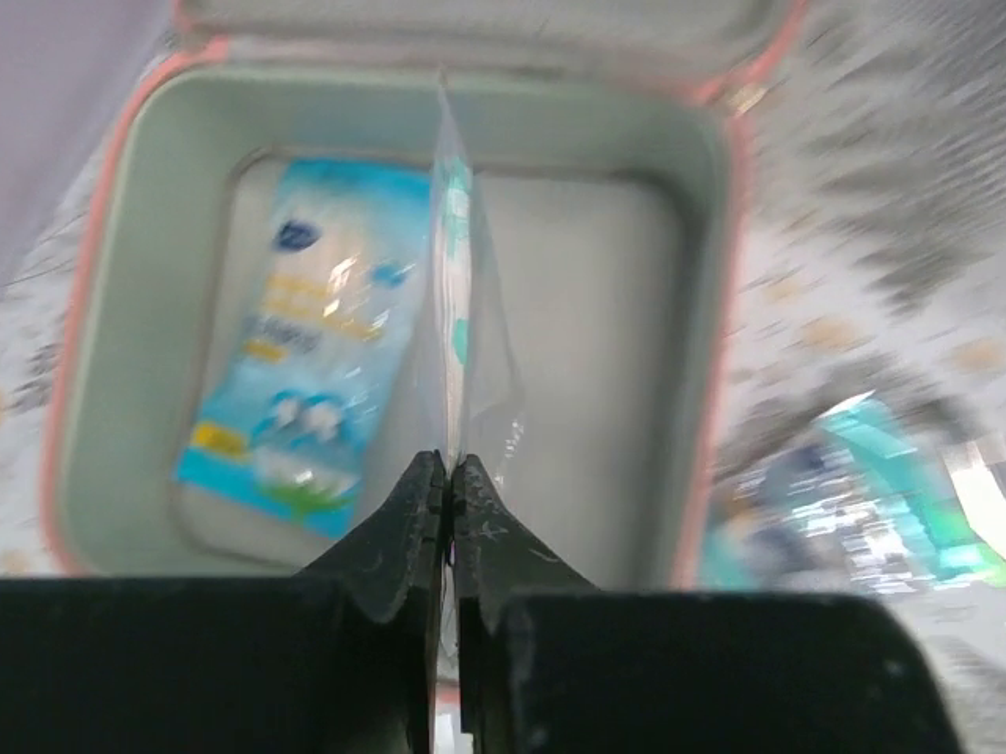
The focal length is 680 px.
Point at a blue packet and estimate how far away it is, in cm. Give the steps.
Pixel: (294, 409)
Edge pixels: (258, 508), (382, 165)
Size in pixels = √((382 − 258)² + (508 − 165)²) = 365 px
Actual size ≈ 17.4 cm
Distance = focal length × actual size ÷ size in pixels = 680 × 17.4 ÷ 365 = 32.4 cm
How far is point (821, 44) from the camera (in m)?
0.30
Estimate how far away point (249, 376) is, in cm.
32.3
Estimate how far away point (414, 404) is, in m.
0.32
